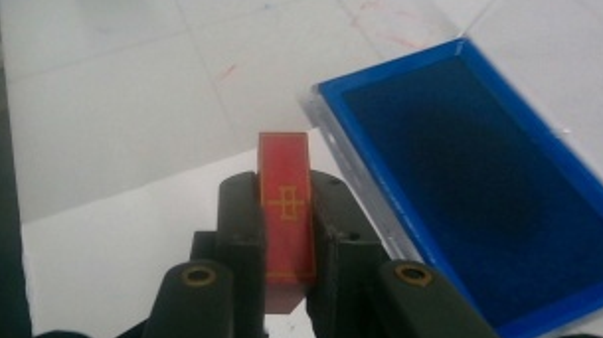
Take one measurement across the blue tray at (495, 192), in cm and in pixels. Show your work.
True span ≈ 13.2 cm
Edges: (360, 72), (586, 313)
Span in the image = √((586 − 360)² + (313 − 72)²) = 330 px
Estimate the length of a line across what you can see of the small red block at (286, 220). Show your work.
True span ≈ 4.1 cm
Edges: (282, 134), (292, 311)
Span in the image = √((292 − 282)² + (311 − 134)²) = 177 px
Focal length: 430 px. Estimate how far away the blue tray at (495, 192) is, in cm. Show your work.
Depth = focal length × true span ÷ span in the image = 430 × 13.2 ÷ 330 = 17.2 cm
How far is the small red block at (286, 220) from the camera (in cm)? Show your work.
Depth = focal length × true span ÷ span in the image = 430 × 4.1 ÷ 177 = 10.0 cm
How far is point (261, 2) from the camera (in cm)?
26.0
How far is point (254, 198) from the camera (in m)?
0.093
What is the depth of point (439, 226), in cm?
16.9
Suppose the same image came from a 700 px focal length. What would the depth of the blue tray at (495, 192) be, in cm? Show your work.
Depth = focal length × true span ÷ span in the image = 700 × 13.2 ÷ 330 = 28.0 cm
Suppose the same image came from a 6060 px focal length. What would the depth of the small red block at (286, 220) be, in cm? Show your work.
Depth = focal length × true span ÷ span in the image = 6060 × 4.1 ÷ 177 = 140.4 cm
